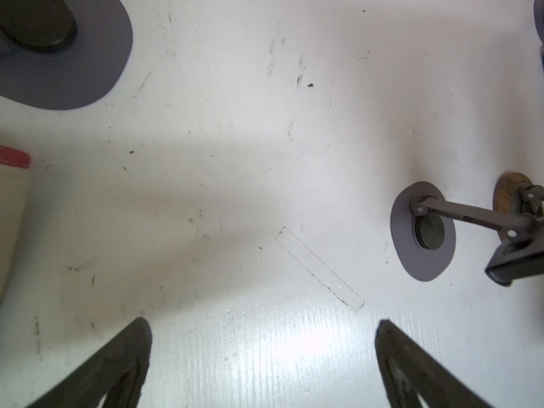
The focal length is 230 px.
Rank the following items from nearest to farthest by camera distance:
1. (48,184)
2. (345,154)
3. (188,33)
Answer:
(48,184)
(188,33)
(345,154)

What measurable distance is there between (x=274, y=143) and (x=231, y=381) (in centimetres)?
15.0

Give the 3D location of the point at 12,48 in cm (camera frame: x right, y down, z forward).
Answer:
(-13.5, -7.5, 11.2)

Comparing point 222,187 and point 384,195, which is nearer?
point 222,187

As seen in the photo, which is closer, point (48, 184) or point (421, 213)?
point (48, 184)

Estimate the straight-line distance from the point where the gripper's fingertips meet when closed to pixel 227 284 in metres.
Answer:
0.06

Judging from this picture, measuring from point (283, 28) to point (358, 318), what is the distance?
8.82 inches

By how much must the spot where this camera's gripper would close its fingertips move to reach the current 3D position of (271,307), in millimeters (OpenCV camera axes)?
(4, 16, 62)

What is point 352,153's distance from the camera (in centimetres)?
19.7

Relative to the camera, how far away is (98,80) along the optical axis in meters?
0.13

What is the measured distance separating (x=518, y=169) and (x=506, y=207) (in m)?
0.07

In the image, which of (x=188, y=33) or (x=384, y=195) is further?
(x=384, y=195)

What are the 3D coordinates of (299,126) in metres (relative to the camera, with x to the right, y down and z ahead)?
(0.021, -0.056, 0.179)

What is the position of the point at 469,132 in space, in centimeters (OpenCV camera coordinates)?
(22.4, -7.6, 26.8)

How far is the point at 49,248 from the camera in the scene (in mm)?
112

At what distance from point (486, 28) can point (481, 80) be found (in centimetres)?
7.5

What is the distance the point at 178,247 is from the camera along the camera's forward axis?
0.14 metres

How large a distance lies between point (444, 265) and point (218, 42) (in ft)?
0.89

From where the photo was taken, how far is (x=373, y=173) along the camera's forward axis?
204mm

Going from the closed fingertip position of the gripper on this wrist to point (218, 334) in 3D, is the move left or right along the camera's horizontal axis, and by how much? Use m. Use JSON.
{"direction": "left", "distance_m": 0.029}

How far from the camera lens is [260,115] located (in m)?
0.17

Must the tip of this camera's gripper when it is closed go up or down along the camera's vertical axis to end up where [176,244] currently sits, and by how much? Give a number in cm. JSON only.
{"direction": "up", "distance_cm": 2.7}

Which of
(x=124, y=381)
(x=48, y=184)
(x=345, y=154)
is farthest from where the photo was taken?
(x=345, y=154)

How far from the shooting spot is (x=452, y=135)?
0.26 metres

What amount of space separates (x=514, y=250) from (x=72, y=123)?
0.28 metres

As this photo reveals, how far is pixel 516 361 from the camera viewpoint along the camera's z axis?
260mm

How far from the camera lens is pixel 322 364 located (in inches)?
6.59
